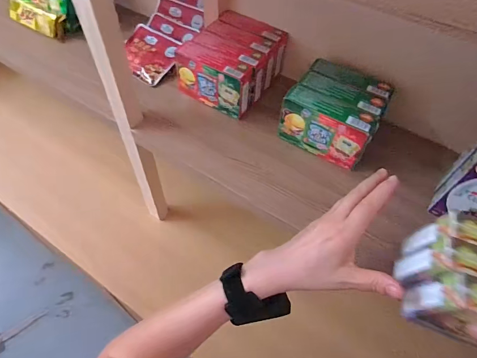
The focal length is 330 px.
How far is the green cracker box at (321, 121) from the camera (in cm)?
52.6
